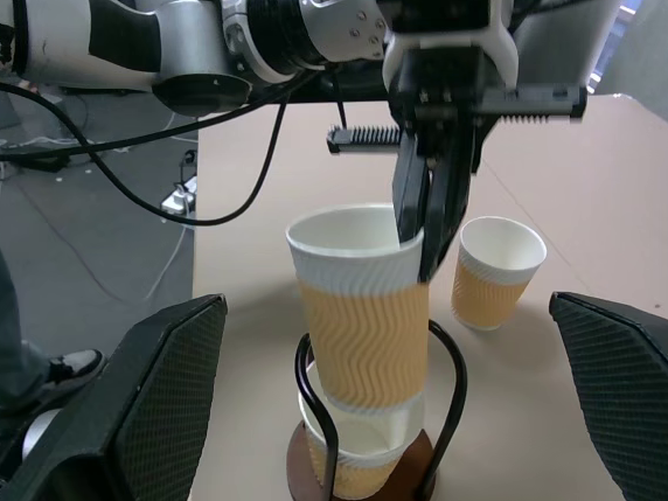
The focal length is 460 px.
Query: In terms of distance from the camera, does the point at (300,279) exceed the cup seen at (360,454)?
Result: No.
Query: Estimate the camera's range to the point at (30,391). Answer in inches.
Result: 44.3 in.
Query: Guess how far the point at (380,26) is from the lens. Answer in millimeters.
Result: 258 mm.
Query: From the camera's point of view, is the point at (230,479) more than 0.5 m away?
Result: No.
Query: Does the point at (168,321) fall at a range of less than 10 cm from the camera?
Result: Yes.
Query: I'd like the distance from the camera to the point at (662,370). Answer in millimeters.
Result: 67 mm.
